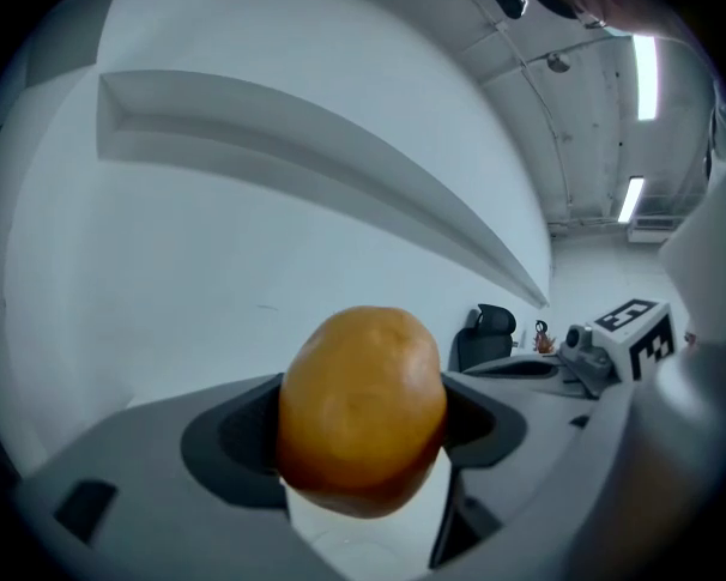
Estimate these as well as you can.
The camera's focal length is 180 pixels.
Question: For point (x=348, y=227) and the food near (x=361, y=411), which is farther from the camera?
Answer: point (x=348, y=227)

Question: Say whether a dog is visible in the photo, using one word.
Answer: No

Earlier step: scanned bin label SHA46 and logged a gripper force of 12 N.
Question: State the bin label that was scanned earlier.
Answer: The scanned bin label was SHA46.

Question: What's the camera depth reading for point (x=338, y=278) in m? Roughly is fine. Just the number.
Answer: 0.49

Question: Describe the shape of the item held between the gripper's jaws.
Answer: It is rounded and slightly lumpy, a bit like an egg.

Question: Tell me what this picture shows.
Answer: A gripper holds a rounded orange-brown object in a white-walled room, with a dark chair and a black-and-white marker in the background.

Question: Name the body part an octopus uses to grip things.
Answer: An octopus grips things with the suckers on its arms.

